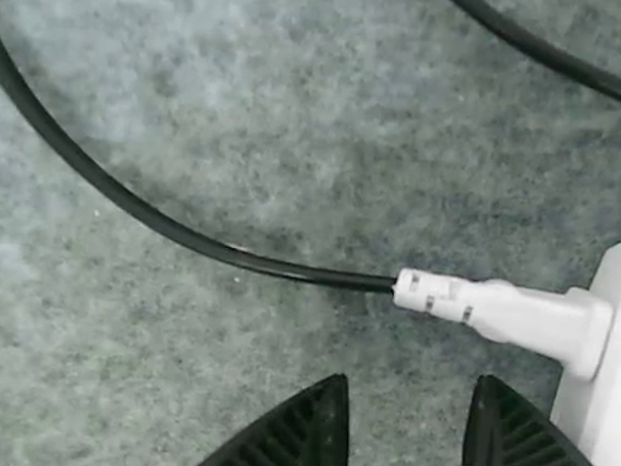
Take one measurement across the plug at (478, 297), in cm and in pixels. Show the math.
True span ≈ 4.0 cm
Edge pixels: (403, 270), (605, 342)
Apparent span = √((605 - 403)² + (342 - 270)²) = 214 px
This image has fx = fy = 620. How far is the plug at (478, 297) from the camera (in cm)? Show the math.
Distance from the camera = focal length × true span / apparent span = 620 × 4.0 / 214 = 11.6 cm
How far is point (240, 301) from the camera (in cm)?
13.2
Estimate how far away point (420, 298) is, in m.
0.120
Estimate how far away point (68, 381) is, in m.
0.135
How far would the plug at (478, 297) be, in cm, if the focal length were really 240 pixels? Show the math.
Distance from the camera = focal length × true span / apparent span = 240 × 4.0 / 214 = 4.5 cm
